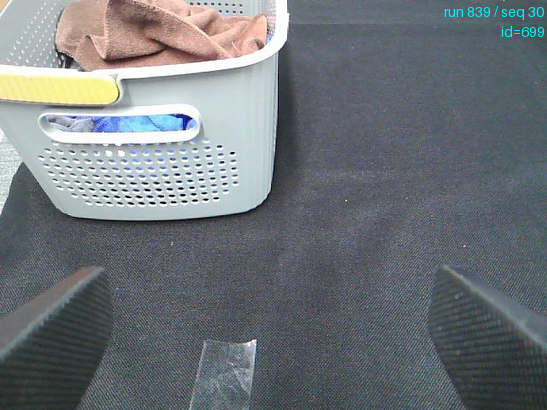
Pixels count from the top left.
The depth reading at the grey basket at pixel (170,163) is 0.366 m.
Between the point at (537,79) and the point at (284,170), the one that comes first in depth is the point at (284,170).
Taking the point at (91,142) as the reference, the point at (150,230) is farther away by 0.095 m.
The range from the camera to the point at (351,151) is 0.502 m.
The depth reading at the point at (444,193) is 0.459 m.
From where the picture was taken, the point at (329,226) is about 0.434 m away.
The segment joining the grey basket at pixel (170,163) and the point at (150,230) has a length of 0.101 m.
